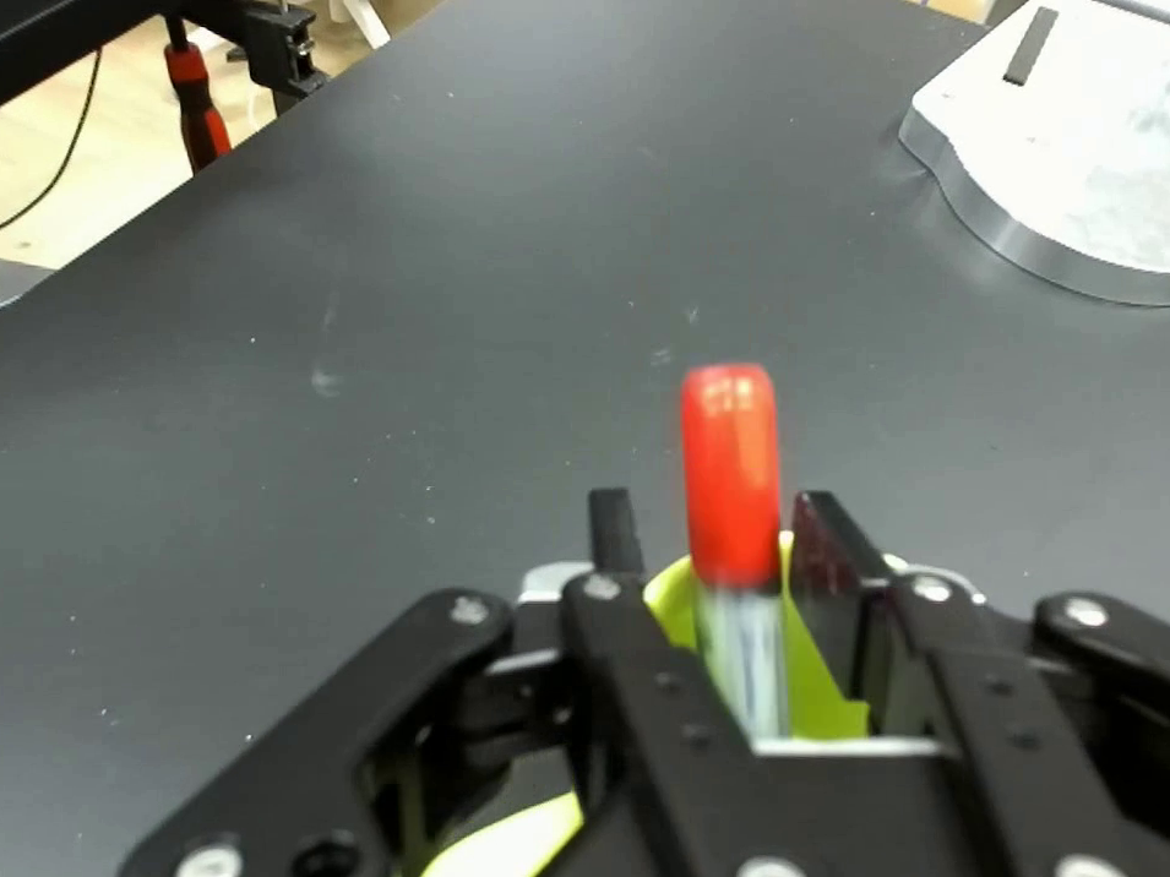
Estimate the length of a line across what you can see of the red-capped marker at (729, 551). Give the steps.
Real size ≈ 1.6 cm
Edge pixels: (691, 553), (778, 549)
Size in the image = √((778 − 691)² + (553 − 549)²) = 87 px
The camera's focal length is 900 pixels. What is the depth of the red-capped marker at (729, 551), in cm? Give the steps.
Distance from the camera = focal length × real size ÷ size in the image = 900 × 1.6 ÷ 87 = 16.6 cm
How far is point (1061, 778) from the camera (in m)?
0.082
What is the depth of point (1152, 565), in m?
0.311
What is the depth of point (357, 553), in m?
0.288
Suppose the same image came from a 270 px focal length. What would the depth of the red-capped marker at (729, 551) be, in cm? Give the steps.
Distance from the camera = focal length × real size ÷ size in the image = 270 × 1.6 ÷ 87 = 5.0 cm
